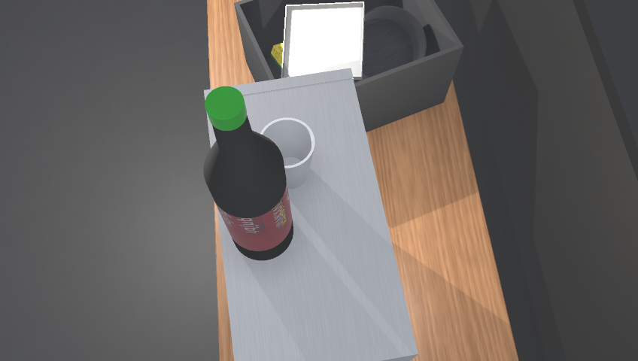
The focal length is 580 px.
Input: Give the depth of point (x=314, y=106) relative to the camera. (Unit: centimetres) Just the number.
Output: 78
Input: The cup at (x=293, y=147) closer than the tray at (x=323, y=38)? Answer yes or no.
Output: Yes.
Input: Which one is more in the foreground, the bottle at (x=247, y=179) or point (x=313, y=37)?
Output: bottle at (x=247, y=179)
